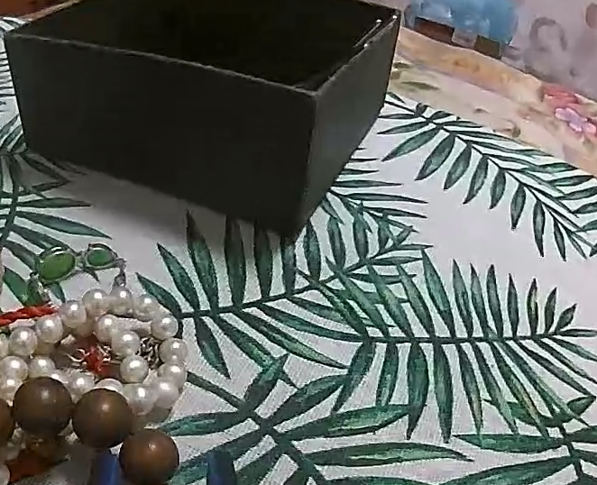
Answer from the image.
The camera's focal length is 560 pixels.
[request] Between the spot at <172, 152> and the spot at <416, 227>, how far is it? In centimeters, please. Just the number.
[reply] 9.6
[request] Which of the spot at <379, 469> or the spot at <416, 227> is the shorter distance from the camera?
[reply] spot at <379, 469>
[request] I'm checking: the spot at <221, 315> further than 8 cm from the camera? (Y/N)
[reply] Y.
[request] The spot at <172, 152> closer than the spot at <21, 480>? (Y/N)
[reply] N.
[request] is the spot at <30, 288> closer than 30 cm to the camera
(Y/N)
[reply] Y.
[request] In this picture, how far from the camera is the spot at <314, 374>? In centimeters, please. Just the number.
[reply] 15.5
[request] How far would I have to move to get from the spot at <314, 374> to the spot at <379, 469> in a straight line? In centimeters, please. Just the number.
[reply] 3.3
